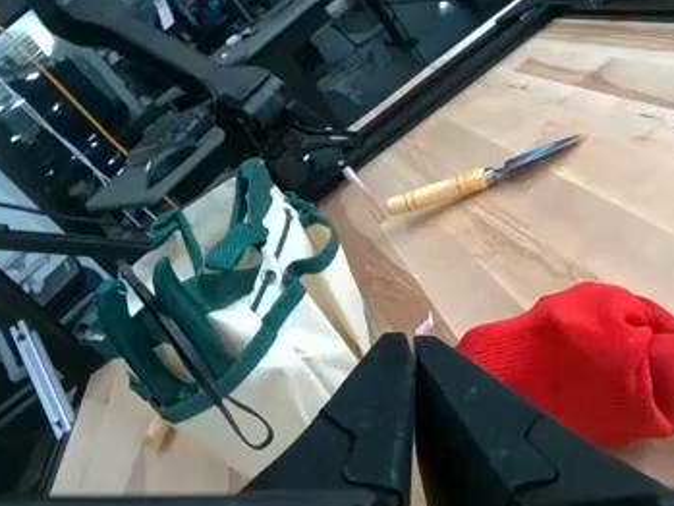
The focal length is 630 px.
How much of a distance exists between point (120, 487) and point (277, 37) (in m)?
0.958

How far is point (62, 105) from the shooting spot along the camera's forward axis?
360.2 centimetres

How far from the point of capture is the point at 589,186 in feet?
1.424

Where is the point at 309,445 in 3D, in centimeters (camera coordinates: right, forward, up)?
(-0.3, 6.7, -2.0)

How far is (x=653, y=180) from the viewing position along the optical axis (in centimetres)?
39.3

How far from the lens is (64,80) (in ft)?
11.669

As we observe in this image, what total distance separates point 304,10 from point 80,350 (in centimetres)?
83.4

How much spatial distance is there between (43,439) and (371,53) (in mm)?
3411

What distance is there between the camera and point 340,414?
0.241 feet

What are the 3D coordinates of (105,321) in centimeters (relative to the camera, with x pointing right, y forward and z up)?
(-11.1, 30.5, -3.3)

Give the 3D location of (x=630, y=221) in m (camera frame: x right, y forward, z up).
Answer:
(0.182, 0.379, 0.020)

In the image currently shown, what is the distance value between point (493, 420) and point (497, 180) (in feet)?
1.536

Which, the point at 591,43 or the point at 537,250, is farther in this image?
the point at 591,43

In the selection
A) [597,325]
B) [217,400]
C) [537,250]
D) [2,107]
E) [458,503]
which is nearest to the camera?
[458,503]

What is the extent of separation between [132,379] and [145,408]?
12.28 inches

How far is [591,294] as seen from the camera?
0.891ft

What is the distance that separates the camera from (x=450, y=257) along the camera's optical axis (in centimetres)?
48.0

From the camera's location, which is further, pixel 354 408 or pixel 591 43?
pixel 591 43

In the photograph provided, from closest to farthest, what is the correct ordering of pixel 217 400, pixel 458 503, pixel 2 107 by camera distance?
pixel 458 503 < pixel 217 400 < pixel 2 107

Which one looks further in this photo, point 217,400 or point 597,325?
point 217,400

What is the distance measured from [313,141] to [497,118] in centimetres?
26.4

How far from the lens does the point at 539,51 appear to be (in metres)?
0.689

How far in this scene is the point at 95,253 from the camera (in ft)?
2.480
